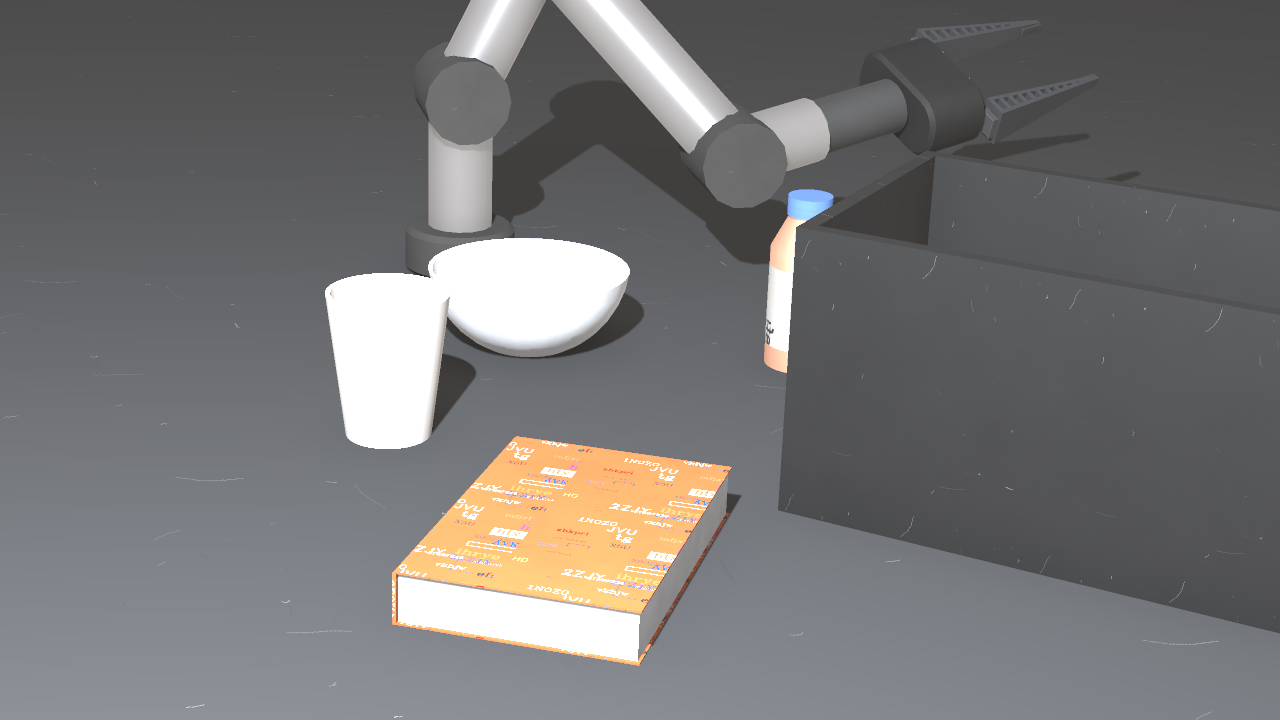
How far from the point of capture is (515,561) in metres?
1.083

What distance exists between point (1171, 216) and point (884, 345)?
22.1 centimetres

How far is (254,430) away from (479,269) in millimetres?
257

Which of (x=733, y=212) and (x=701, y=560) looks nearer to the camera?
(x=701, y=560)

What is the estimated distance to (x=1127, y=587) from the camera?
1137 mm

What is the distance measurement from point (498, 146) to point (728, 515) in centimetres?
82.5

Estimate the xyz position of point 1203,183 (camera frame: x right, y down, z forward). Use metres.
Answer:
(0.512, -0.160, 1.936)

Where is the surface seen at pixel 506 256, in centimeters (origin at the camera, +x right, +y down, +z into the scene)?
(-9.5, -7.4, 151.8)

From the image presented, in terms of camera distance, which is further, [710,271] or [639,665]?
[710,271]

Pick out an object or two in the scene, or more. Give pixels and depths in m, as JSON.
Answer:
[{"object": "bowl", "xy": [530, 279], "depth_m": 1.520}]

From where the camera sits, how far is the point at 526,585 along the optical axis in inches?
41.65

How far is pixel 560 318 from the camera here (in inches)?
55.36

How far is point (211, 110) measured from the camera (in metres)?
2.057

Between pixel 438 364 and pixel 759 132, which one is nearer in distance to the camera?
pixel 438 364

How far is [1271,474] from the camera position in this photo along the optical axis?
1.081 m

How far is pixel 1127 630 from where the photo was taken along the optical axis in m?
1.100

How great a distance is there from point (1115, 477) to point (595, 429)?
1.144 feet

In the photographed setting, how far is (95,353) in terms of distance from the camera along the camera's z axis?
1425 millimetres
